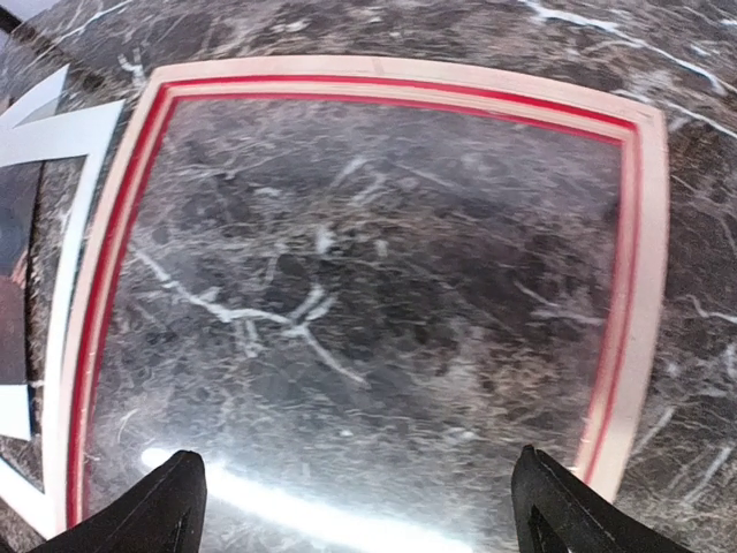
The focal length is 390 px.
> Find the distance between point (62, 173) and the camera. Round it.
approx. 28 cm
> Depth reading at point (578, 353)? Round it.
approx. 17 cm
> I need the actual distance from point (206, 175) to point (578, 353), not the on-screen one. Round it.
approx. 24 cm
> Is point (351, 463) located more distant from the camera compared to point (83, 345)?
no
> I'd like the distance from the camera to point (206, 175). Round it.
approx. 23 cm
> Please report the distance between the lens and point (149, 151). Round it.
approx. 24 cm
